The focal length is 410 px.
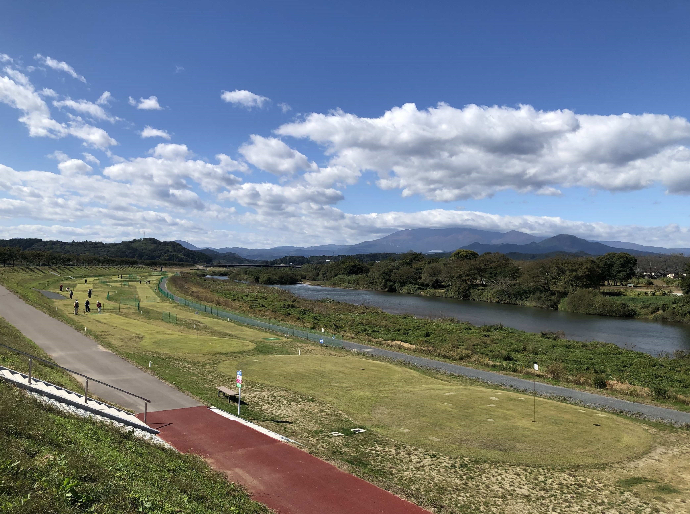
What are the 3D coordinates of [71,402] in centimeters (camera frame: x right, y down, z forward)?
(-877, 467, 1330)

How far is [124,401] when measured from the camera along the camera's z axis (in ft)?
53.9

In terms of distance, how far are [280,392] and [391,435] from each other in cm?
671

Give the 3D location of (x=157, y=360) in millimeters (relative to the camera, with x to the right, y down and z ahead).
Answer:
(-11005, 6068, 24328)

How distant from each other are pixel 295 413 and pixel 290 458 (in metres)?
4.39

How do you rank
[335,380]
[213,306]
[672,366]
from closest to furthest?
[335,380] < [672,366] < [213,306]

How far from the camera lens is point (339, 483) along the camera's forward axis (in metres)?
11.4

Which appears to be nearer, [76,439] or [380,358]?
[76,439]

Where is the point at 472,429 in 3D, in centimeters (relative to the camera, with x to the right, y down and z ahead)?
(494, 669, 1603)

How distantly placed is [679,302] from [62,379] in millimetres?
76574

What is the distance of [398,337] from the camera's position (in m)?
42.5

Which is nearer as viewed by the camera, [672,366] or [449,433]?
[449,433]

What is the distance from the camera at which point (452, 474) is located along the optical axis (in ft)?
40.5

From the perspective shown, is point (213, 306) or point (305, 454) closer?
point (305, 454)

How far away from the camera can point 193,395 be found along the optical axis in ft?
59.8

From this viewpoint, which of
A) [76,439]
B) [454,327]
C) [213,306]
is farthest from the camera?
[213,306]

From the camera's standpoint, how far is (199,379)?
21.2 metres

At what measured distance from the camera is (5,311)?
3247 cm

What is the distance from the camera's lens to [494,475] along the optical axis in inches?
487

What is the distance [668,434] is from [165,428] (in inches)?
772

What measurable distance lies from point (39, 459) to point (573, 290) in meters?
87.1

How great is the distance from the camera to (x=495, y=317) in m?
64.6

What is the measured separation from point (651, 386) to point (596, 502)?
19192 millimetres
